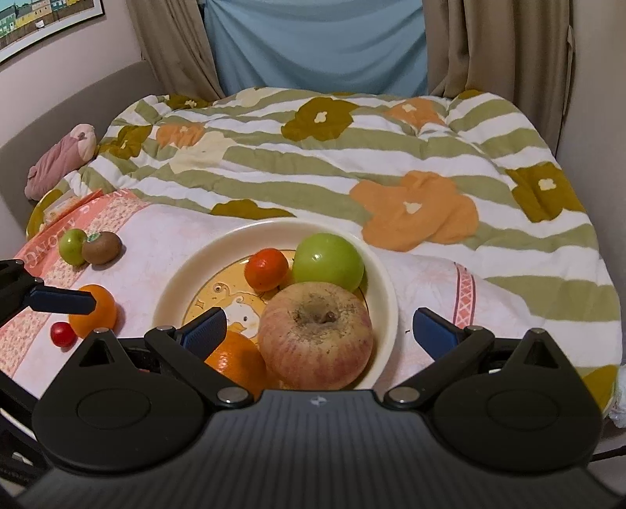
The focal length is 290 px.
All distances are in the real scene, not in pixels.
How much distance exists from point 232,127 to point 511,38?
108.9cm

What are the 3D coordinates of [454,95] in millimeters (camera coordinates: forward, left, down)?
(947, -531, -572)

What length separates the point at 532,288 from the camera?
0.377 metres

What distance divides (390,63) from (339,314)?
134.3 centimetres

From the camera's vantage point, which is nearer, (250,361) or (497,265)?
(250,361)

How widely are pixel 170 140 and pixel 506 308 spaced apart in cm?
114.7

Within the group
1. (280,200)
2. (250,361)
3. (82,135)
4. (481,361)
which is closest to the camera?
(481,361)

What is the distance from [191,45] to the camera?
3.832 ft

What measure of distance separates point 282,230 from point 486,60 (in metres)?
1.007

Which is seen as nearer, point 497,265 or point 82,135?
point 497,265

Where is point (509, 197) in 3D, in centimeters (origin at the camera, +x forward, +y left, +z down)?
(53.4, -41.8, -9.8)

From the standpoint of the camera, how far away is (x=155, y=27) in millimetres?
1090

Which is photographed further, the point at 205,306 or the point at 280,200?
the point at 280,200

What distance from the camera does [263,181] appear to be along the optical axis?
2.378 feet

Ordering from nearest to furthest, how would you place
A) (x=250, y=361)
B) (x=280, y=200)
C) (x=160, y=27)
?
(x=250, y=361) → (x=280, y=200) → (x=160, y=27)

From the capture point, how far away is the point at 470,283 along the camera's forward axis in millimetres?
236

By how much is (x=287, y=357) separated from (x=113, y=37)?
1867 mm

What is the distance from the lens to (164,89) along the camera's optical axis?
140.3 centimetres

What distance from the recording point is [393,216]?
0.565 meters

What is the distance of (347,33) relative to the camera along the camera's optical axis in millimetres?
1094

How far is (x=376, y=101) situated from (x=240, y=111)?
0.557 m

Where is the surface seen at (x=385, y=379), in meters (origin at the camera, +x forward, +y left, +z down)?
(0.187, -0.048, 0.097)

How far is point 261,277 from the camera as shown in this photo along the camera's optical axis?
23.5 centimetres
